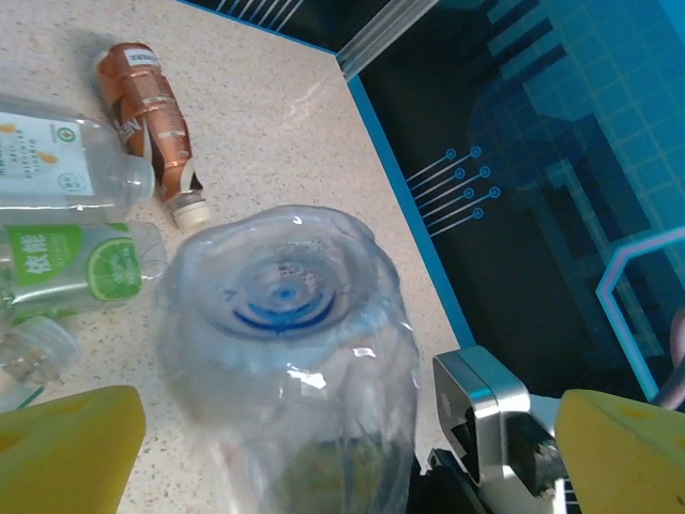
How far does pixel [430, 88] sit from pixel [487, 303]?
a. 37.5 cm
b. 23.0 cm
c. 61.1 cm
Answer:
a
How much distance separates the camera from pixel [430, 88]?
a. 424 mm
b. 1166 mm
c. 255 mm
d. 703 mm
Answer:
d
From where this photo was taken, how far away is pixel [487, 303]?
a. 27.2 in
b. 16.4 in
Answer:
a
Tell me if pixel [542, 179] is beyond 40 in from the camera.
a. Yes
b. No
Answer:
b
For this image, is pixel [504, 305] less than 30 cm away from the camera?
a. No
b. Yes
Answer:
a
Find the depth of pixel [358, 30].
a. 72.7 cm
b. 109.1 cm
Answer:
a
